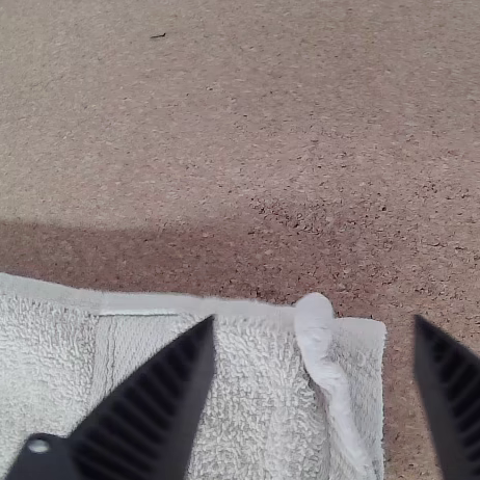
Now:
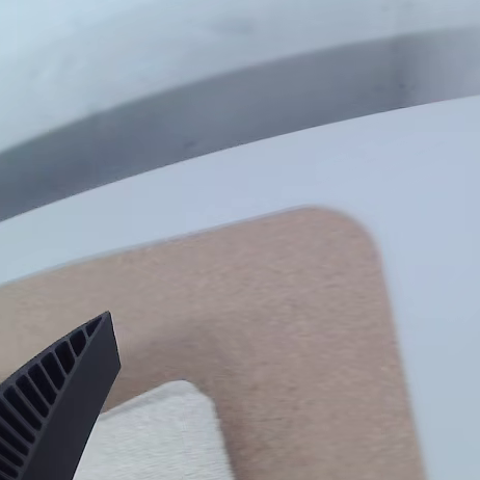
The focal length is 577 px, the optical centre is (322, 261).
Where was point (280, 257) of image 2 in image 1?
[459, 13]
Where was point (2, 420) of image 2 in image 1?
on the gripper
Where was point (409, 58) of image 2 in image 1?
out of view
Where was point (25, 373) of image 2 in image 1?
on the gripper
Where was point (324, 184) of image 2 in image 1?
out of view
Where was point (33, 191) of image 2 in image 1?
out of view
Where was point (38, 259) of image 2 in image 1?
out of view
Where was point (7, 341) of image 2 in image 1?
[2, 60]
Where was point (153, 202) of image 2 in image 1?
out of view
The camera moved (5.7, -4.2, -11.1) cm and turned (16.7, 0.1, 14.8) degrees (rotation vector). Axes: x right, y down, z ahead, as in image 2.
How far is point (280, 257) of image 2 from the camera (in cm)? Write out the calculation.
In image 1: (459, 13)
Lens distortion: too large to triangulate
Depth by eye ~ 32.3 cm
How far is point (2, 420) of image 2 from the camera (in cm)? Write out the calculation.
In image 1: it moves with the camera, so can't triangulate
Depth by eye ~ 8.7 cm
